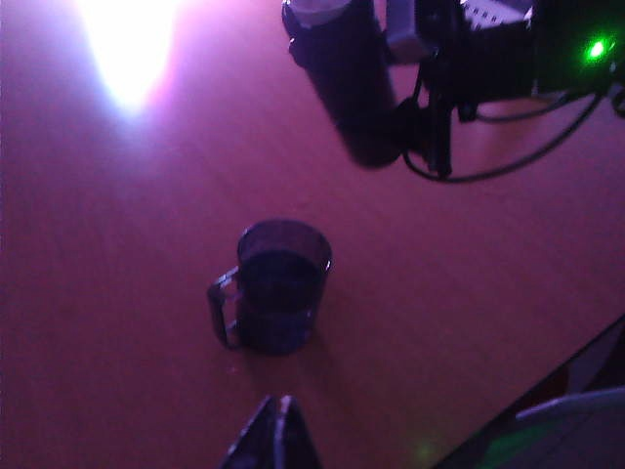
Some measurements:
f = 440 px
### How far does the TCP still need to travel forward to reach the level of the cup near (x=278, y=285)?
1: 32.0cm
2: 21.5cm
2

